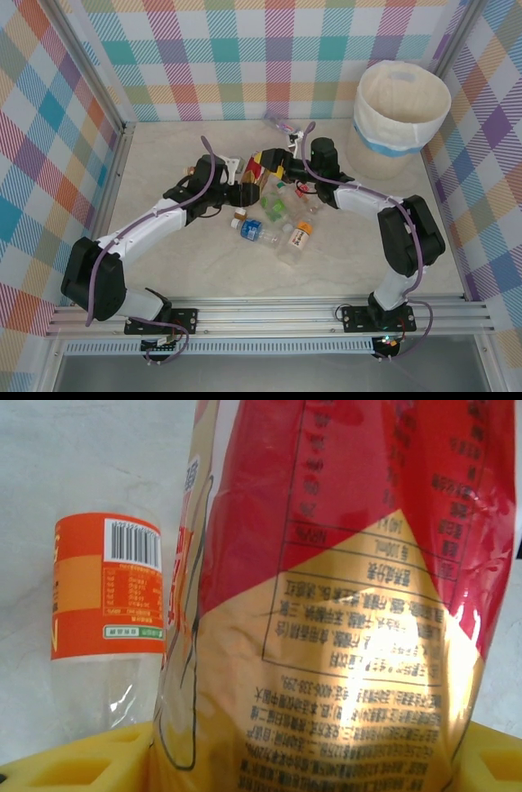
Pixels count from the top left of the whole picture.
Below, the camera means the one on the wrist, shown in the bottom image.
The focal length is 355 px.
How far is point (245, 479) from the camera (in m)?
0.057
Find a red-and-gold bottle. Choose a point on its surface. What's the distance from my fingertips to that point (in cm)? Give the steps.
Where the fingertips would meet: at (285, 734), depth ≈ 9.3 cm
Red-and-gold bottle: at (351, 591), depth ≈ 5.3 cm
Forward = object depth - fingertip depth = 5.3 - 9.3 = -4.0 cm
Right of the fingertips ≈ 1.0 cm
Down from the fingertips ≈ -3.7 cm
Distance = √(forward² + right² + down²) = √((-4.0)² + 1.0² + (-3.7)²) = 5.5 cm
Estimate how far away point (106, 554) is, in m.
0.182
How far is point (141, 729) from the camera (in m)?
0.079
